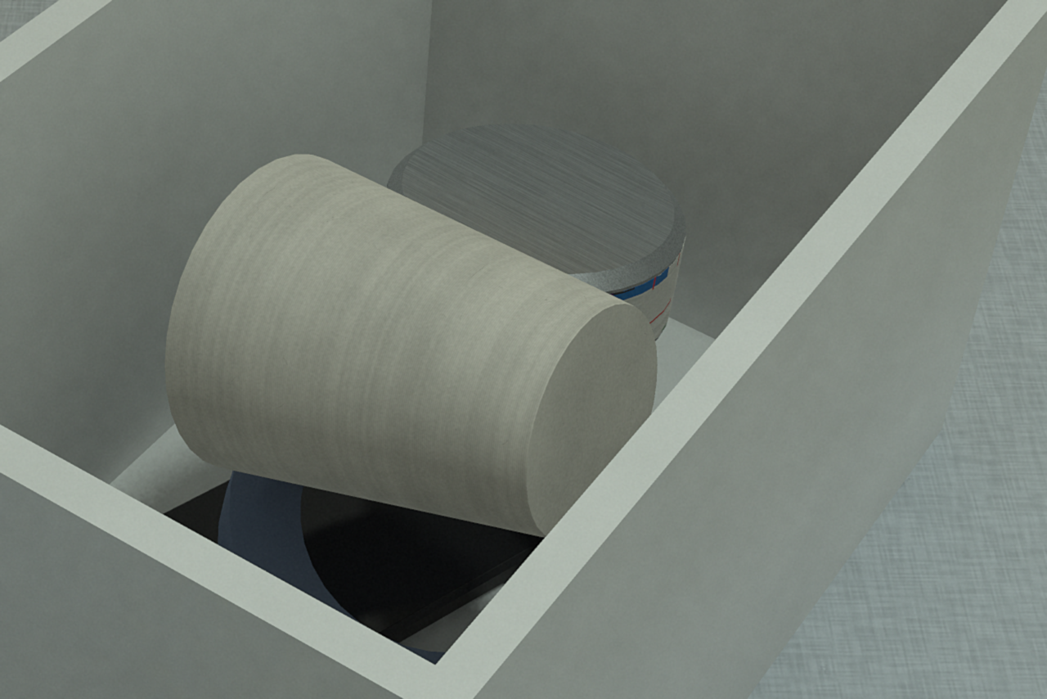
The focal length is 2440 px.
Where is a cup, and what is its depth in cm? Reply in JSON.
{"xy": [397, 354], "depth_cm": 57.2}
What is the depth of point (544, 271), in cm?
58.6
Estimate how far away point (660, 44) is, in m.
0.720
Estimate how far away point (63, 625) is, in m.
0.508
